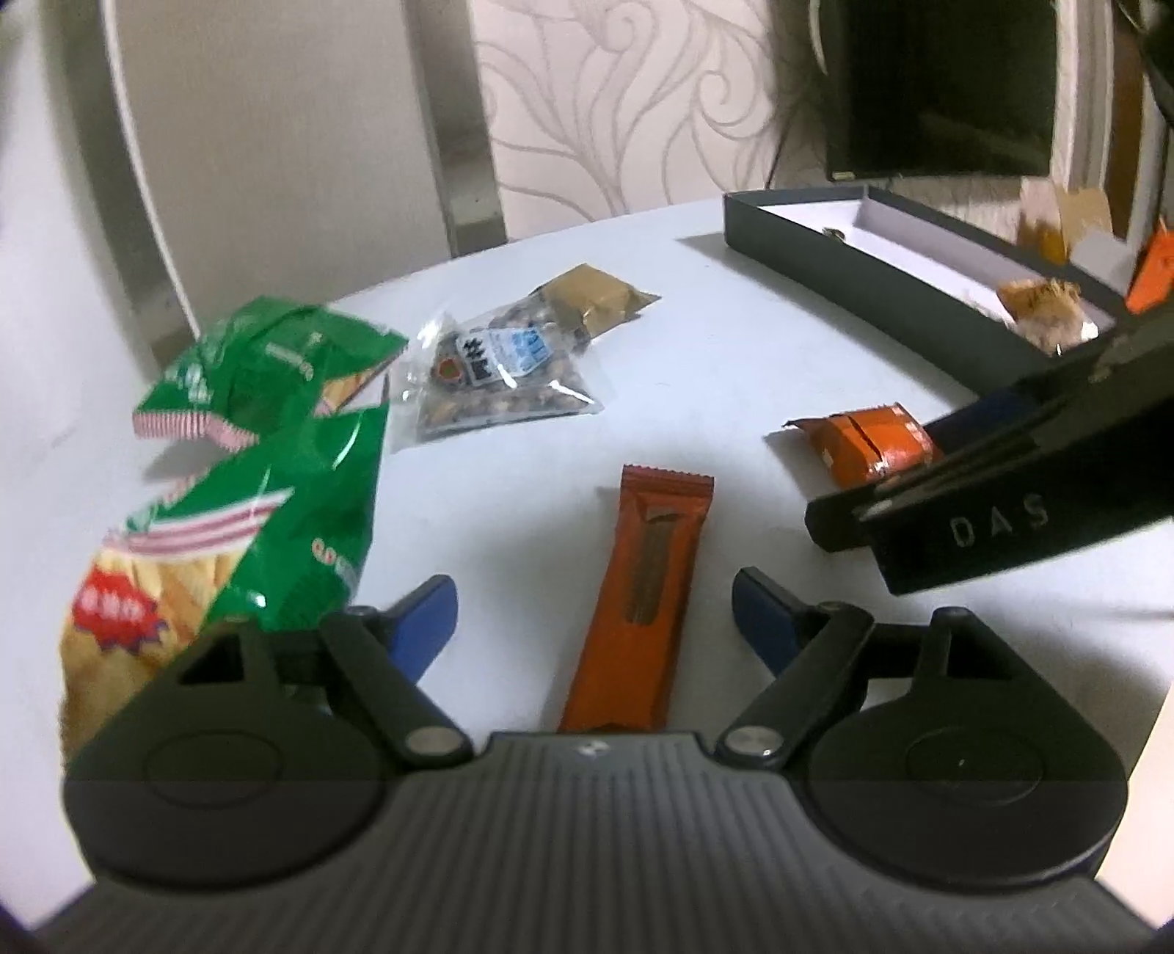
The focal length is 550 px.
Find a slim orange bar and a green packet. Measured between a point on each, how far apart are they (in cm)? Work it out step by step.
Slim orange bar: at (621, 687), depth ≈ 13.4 cm
Green packet: at (275, 365), depth ≈ 21.5 cm
Difference in the image plane ≈ 18.2 cm
Depth difference = 21.5 - 13.4 = 8.1 cm
Distance = √(difference in the image plane² + depth difference²) = √(18.2² + 8.1²) = 19.9 cm
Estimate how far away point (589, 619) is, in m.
0.166
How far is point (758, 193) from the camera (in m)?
0.396
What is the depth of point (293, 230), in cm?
43.0
